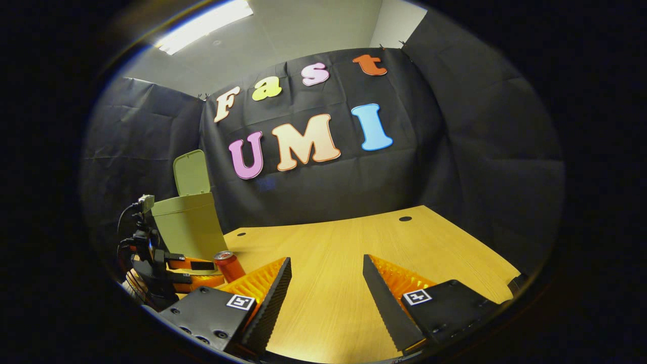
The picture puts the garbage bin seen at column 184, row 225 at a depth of 322 mm.
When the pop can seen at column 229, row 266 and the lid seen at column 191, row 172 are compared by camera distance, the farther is the lid.
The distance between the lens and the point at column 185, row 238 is 318 mm.
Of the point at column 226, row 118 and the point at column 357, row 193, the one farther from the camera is the point at column 226, row 118.
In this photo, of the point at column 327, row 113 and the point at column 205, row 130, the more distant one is the point at column 205, row 130.
